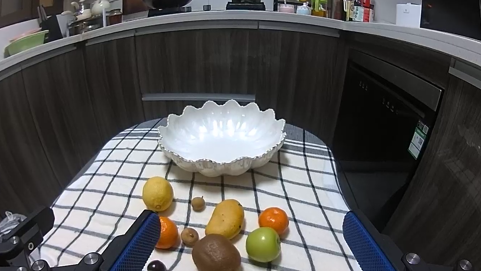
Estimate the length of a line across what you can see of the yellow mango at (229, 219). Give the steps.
Real size ≈ 4.9 cm
Edges: (211, 215), (243, 222)
Size in pixels = √((243 − 211)² + (222 − 215)²) = 33 px
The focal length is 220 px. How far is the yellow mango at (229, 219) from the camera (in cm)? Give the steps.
Depth = focal length × real size / size in pixels = 220 × 4.9 / 33 = 32.7 cm
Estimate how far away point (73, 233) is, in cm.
27.1
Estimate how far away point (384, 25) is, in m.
0.474
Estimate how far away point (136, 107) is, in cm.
106.5
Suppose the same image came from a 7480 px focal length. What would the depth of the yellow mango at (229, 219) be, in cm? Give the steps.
Depth = focal length × real size / size in pixels = 7480 × 4.9 / 33 = 1110.7 cm
